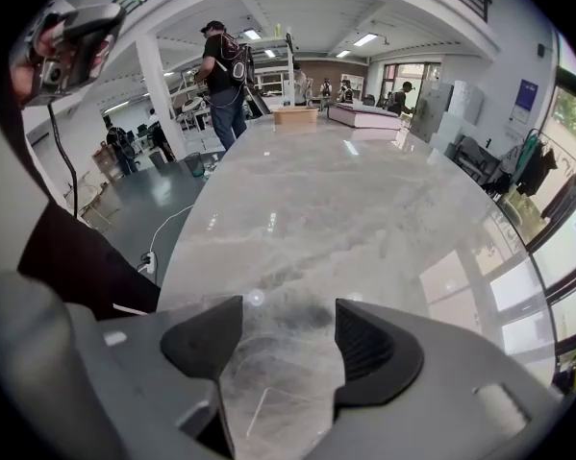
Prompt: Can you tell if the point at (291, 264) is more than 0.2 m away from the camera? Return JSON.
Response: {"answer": false}

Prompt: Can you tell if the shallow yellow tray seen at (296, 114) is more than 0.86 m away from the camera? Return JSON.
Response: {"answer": false}

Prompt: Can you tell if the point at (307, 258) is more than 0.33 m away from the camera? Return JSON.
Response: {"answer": false}

